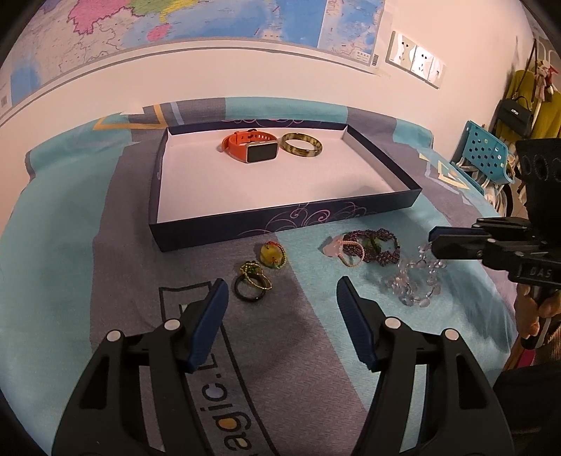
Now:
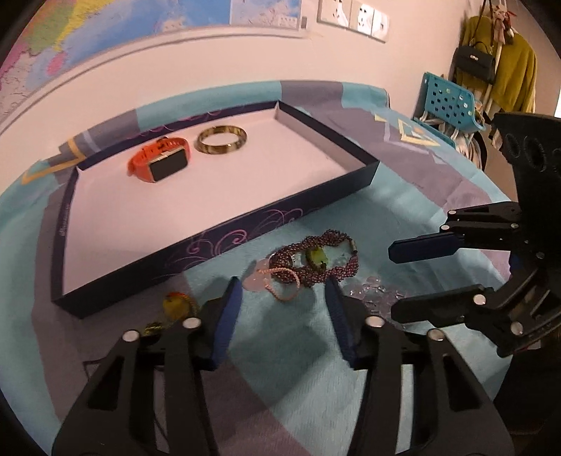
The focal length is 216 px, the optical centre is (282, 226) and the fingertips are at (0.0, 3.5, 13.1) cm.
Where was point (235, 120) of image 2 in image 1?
[312, 132]
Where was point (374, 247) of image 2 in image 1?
[411, 248]
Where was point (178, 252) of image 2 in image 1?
[285, 213]
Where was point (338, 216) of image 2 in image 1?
[387, 222]
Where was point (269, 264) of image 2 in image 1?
[343, 239]
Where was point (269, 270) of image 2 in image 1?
[343, 242]
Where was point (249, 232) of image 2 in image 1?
[330, 215]
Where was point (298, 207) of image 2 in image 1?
[364, 206]
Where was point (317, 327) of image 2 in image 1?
[371, 290]
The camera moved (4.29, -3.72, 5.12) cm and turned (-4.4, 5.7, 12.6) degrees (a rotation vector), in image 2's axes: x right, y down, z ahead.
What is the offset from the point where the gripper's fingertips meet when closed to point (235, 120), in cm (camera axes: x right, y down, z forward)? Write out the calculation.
Same point in image 1: (312, 132)
Lens distortion: too large to triangulate
Depth ≈ 26.5 cm
Right of the camera ≈ -6.4 cm
Down from the camera ≈ -14.5 cm
From the fingertips = (right, down, depth) - fingertips = (-6.4, -14.5, 26.5) - (0.0, 3.5, 13.1) = (-6.4, -18.0, 13.4) cm
If I closed now, would that point be between the fingertips? no
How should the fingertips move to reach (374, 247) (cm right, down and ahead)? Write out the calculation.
Same point in image 1: (411, 248)
Lens distortion: too large to triangulate
Depth ≈ 16.3 cm
Right of the camera ≈ 7.5 cm
Down from the camera ≈ 1.7 cm
From the fingertips = (right, down, depth) - fingertips = (7.5, 1.7, 16.3) - (0.0, 3.5, 13.1) = (7.5, -1.8, 3.2) cm
If I closed now, would that point be between the fingertips? no
